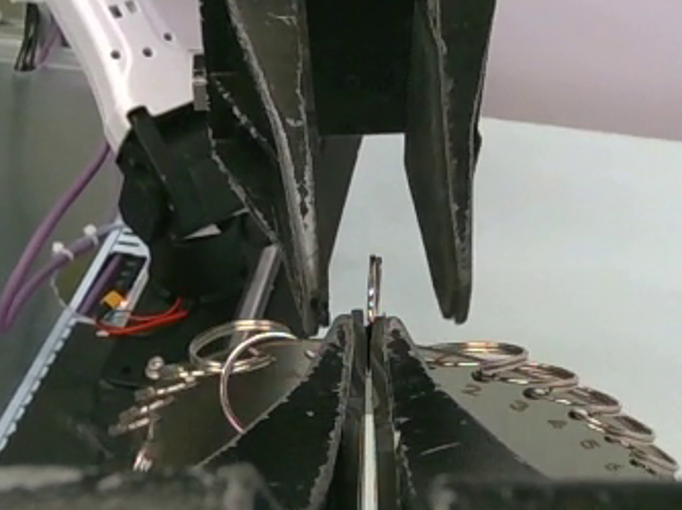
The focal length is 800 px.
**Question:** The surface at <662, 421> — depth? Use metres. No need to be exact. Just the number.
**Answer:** 0.50

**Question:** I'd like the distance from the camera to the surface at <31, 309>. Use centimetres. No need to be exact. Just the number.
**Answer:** 57

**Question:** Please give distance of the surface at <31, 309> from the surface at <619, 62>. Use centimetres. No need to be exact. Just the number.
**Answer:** 54

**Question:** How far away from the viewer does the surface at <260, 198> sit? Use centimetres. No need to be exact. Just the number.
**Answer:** 22

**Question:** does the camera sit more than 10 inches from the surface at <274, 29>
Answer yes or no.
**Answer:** no

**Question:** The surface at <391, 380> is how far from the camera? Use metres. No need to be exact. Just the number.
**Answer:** 0.11

